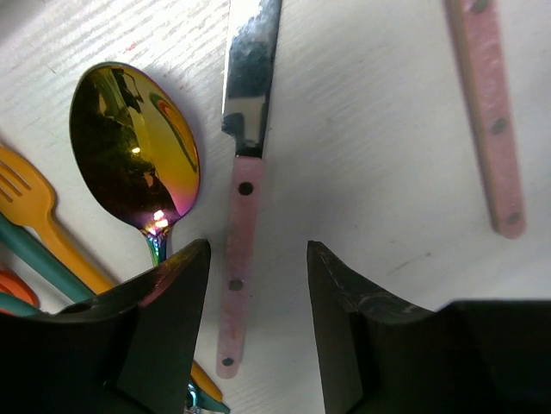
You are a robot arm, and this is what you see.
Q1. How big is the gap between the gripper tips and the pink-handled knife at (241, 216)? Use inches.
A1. 0.6

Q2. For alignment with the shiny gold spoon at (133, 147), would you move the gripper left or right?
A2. left

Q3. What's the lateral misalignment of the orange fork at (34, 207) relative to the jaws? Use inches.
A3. left 3.5

